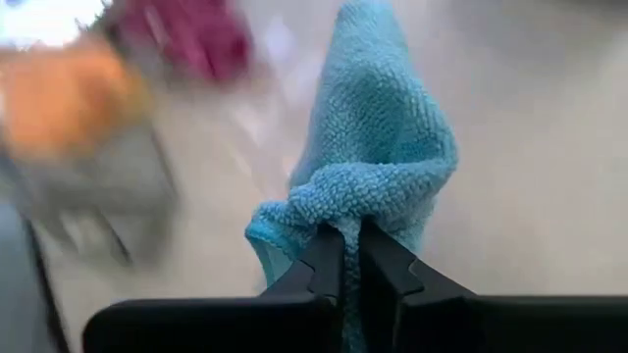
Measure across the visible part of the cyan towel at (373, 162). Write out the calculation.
True size ~ 5.1 cm
Edges: (309, 135), (438, 190)
Size in the image = sqrt((438 - 309)**2 + (190 - 135)**2) = 140 px
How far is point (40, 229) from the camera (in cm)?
41.6
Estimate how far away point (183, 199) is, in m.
0.344
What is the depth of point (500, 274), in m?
0.223
